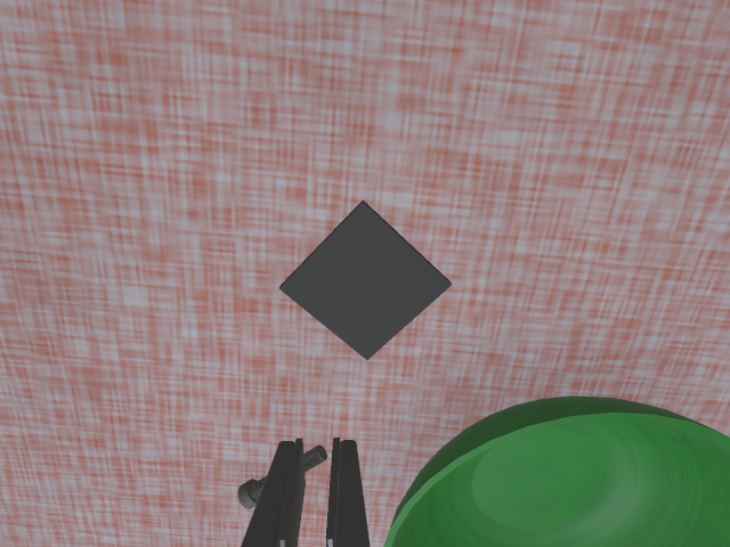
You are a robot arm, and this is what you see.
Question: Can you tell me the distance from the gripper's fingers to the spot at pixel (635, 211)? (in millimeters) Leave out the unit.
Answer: 154

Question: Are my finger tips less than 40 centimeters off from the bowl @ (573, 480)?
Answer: Yes.

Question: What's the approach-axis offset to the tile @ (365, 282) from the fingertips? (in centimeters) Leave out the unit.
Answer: 8.9

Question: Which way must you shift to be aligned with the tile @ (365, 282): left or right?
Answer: right

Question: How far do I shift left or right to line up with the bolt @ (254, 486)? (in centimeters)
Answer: left by 4.2

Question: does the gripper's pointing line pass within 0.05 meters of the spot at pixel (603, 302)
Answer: No.

